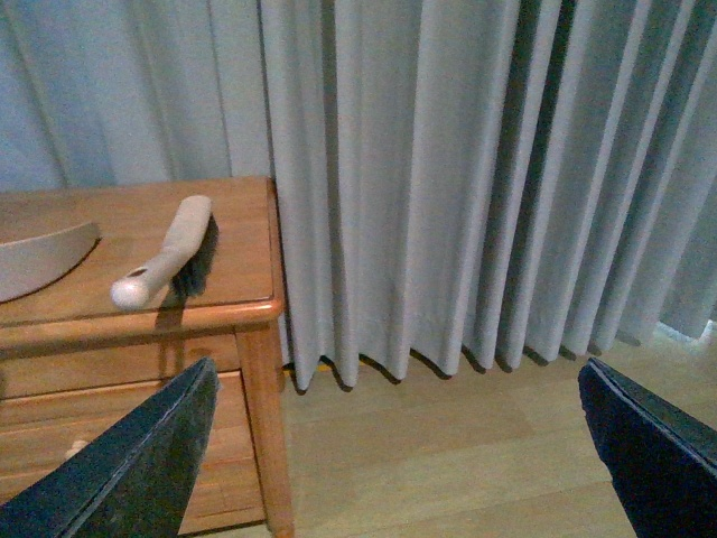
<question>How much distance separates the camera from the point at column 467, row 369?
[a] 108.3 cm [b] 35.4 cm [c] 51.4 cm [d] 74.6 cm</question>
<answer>[a]</answer>
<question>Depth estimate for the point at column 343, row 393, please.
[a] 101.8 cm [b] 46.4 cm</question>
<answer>[a]</answer>
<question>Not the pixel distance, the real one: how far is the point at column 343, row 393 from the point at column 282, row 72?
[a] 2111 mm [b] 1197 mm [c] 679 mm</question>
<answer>[c]</answer>
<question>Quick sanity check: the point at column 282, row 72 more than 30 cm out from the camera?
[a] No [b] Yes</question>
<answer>[b]</answer>
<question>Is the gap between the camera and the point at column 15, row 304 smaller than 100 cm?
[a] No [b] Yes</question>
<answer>[b]</answer>
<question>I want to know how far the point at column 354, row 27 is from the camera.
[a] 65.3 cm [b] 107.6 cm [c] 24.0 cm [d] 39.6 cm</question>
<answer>[a]</answer>
